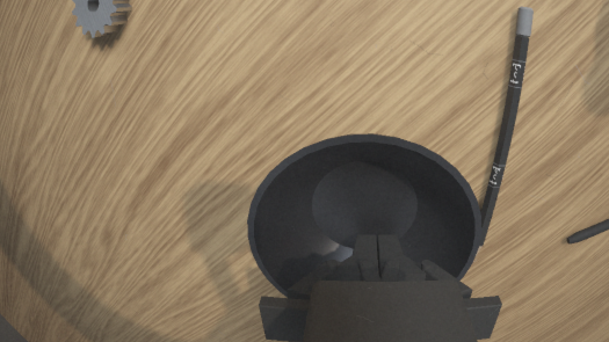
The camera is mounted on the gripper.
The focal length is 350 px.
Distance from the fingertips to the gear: 17.9 cm.
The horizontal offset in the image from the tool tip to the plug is 14.1 cm to the right.
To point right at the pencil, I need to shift 6.0 cm to the right and 6.7 cm up.
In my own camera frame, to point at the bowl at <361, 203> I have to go up.
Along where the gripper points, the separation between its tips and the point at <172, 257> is 1.4 cm.
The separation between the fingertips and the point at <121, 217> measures 16.4 cm.
